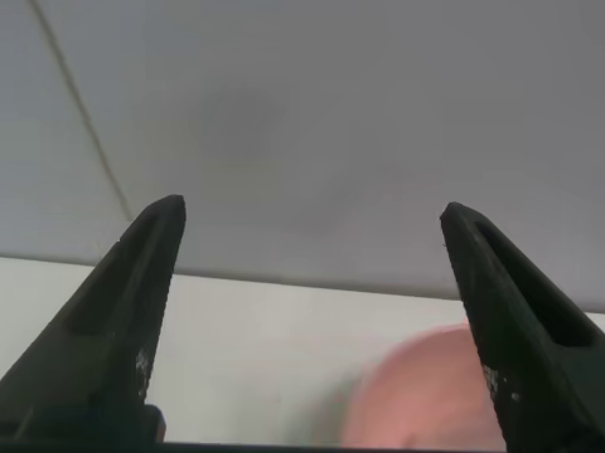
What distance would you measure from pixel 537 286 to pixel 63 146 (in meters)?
0.239

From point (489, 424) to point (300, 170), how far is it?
0.171 m

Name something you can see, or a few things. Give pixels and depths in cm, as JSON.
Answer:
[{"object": "bowl", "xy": [420, 390], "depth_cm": 21.6}]

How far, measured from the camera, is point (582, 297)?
29.2 centimetres

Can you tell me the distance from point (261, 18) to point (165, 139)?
85 mm

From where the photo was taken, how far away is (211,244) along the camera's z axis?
0.283 m

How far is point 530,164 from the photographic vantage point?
0.211 meters

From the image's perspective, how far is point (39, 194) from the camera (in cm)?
25.9

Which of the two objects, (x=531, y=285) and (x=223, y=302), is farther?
(x=223, y=302)

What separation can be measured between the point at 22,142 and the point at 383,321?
0.838ft

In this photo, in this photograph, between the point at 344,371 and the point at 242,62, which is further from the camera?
the point at 344,371

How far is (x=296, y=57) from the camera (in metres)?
0.177

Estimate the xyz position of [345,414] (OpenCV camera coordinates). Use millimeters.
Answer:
(26, 113, 246)

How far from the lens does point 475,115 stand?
19.3 cm

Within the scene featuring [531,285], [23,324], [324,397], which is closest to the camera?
[531,285]

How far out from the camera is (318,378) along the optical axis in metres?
0.261

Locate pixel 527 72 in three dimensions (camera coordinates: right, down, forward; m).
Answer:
(0.093, -0.064, 0.176)

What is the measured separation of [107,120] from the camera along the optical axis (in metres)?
0.210
